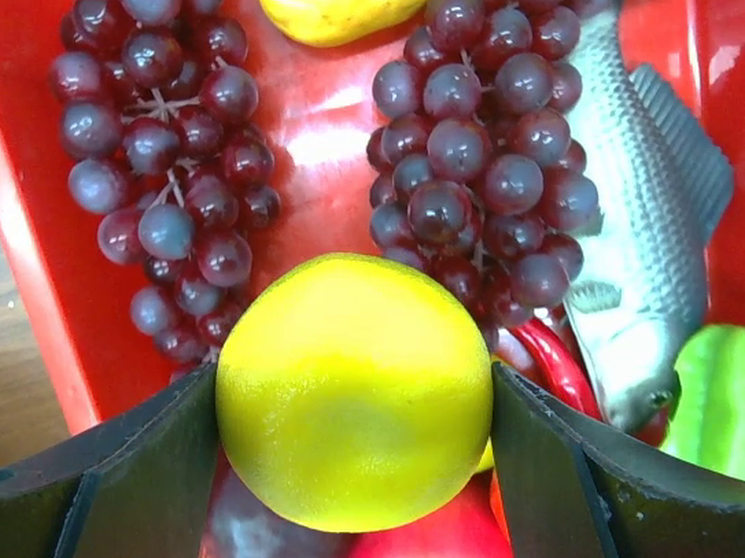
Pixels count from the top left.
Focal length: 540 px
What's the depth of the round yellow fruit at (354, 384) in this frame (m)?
The camera is 0.118 metres from the round yellow fruit at (354, 384).

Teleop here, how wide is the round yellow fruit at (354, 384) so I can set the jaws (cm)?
Probably around 6.7 centimetres.

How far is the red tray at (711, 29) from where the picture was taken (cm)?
It's roughly 21.6 centimetres from the lens.

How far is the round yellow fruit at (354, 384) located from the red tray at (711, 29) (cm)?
Looks like 21.7 centimetres.

